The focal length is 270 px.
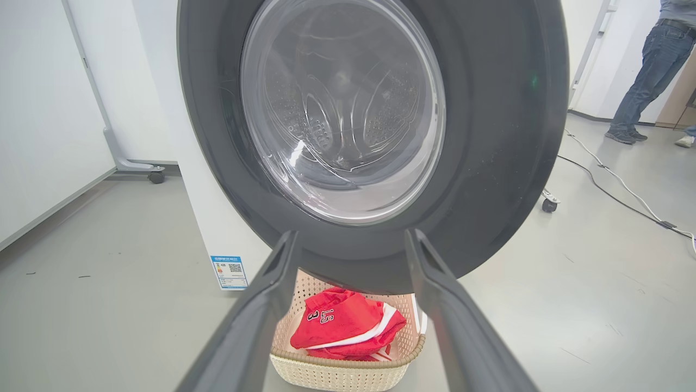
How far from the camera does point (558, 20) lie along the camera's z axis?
0.596 ft

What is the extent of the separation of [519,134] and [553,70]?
51 mm

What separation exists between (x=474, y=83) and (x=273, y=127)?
332mm

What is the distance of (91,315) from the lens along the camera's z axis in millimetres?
559

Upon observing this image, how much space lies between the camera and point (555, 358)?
589 millimetres

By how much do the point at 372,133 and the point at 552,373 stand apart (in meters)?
0.645

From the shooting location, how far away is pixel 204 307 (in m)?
0.605

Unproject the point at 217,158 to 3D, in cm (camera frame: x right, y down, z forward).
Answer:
(-22.5, -8.5, 44.4)

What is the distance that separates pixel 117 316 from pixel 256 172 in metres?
0.486

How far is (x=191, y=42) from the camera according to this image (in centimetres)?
36.4

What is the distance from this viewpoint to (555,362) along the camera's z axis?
1.907ft

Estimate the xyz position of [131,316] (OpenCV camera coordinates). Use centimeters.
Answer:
(-49.1, 24.3, 56.9)

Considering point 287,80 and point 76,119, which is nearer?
point 287,80

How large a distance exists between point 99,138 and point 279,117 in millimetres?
1014

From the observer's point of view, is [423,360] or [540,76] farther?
[423,360]

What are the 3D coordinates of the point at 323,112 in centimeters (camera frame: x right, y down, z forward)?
(-4.7, -17.1, 47.4)

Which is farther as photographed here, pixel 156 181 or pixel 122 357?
pixel 156 181

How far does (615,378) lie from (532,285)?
0.919 ft

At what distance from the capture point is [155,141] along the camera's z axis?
3.460 ft

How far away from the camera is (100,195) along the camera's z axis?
0.967m

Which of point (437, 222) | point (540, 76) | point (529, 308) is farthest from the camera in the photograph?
point (529, 308)

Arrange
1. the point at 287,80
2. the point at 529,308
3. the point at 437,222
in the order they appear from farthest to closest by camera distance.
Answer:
the point at 529,308 > the point at 287,80 > the point at 437,222

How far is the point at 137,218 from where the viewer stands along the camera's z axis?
872 millimetres
